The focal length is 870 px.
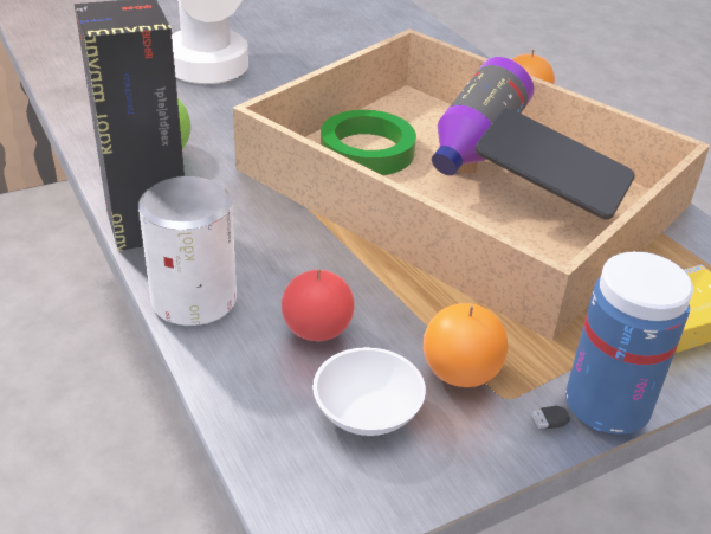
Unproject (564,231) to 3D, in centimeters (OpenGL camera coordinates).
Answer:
(21.5, 3.6, -88.8)

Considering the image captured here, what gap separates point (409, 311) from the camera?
78.4 cm

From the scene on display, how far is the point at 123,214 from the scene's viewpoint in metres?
0.812

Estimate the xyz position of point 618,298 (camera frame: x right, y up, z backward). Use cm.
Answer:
(18.5, -2.2, -60.7)

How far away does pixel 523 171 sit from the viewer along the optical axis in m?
0.848

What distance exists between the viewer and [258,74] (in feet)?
3.743

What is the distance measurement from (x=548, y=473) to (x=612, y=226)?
24.3cm

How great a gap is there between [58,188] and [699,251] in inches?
61.40

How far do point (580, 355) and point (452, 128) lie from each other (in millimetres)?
317

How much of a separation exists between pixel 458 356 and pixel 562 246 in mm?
248

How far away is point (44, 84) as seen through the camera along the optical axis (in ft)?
3.571

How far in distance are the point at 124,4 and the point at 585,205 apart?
1.499 ft

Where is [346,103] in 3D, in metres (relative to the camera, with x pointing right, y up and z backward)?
(-0.011, 0.196, -1.045)

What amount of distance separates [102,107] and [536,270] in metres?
0.391

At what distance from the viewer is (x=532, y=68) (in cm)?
106.6

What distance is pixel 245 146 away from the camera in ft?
3.040

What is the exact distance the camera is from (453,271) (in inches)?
31.62

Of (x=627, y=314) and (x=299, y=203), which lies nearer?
(x=627, y=314)

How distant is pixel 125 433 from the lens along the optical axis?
4.842 ft
